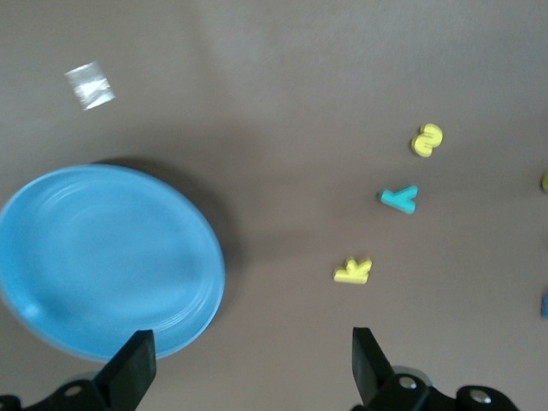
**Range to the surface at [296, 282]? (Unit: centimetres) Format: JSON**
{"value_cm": 33.6}

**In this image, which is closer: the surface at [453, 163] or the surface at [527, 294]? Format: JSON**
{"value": "surface at [453, 163]"}

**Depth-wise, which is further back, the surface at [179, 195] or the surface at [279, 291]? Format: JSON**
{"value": "surface at [279, 291]"}

